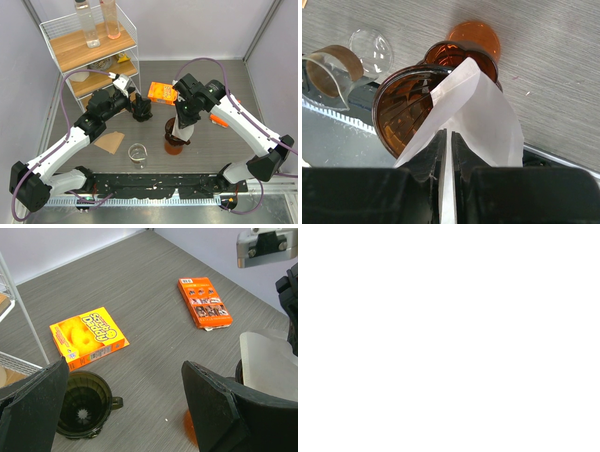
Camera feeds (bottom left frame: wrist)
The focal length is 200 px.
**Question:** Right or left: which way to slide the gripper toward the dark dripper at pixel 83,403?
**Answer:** Left.

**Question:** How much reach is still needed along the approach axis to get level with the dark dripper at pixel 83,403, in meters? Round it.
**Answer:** Approximately 0.07 meters.

